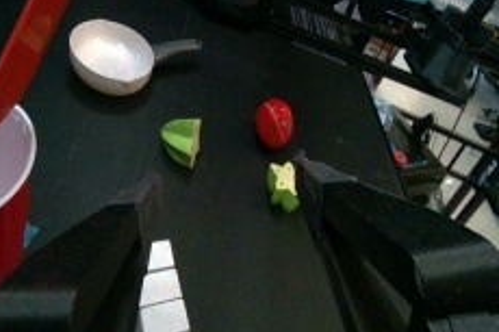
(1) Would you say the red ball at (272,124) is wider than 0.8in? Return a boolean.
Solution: true
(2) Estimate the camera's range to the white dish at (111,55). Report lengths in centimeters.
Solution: 53.8
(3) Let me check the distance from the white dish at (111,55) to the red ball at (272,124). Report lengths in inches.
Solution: 10.4
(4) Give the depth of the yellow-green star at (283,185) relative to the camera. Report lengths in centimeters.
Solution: 43.5
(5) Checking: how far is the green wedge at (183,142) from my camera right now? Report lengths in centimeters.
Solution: 43.0
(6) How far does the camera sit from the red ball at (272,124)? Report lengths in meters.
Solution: 0.491
